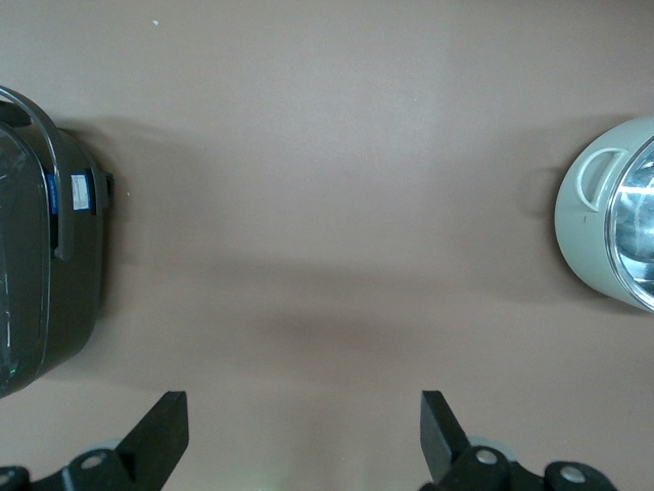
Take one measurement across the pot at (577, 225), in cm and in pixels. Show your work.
True size ≈ 20.3 cm
Edge pixels: (603, 134), (603, 294)
Size in pixels = 294 − 134 = 160 px
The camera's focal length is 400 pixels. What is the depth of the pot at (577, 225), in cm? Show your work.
Depth = focal length × true size ÷ size in pixels = 400 × 20.3 ÷ 160 = 50.8 cm
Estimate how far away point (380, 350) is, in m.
0.607
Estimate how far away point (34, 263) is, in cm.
44.4
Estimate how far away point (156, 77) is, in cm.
55.9
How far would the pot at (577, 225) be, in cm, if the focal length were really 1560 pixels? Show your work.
Depth = focal length × true size ÷ size in pixels = 1560 × 20.3 ÷ 160 = 197.9 cm
